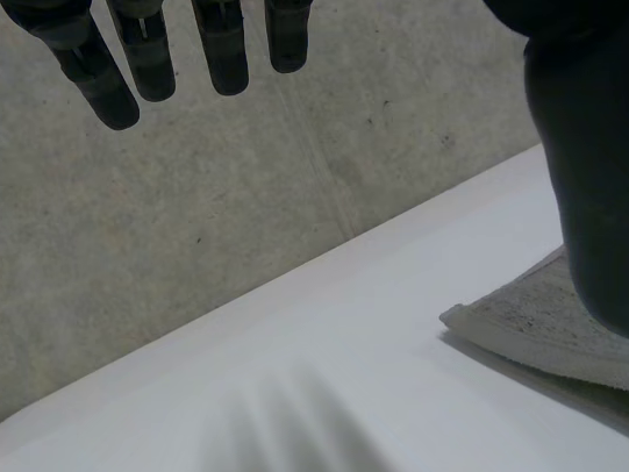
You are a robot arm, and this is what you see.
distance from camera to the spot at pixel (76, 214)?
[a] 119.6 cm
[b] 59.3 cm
b
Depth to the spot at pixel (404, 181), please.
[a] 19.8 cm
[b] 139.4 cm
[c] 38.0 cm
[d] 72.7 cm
d
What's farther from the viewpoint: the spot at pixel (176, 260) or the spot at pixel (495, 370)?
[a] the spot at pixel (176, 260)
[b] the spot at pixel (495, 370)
a
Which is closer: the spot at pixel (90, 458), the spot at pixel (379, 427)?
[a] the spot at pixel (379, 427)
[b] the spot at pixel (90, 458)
a
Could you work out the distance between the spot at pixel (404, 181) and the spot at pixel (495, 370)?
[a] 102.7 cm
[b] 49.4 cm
b
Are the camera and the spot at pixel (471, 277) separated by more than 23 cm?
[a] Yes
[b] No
a
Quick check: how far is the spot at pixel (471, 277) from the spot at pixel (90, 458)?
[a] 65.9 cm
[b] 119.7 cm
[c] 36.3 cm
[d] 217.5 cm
c
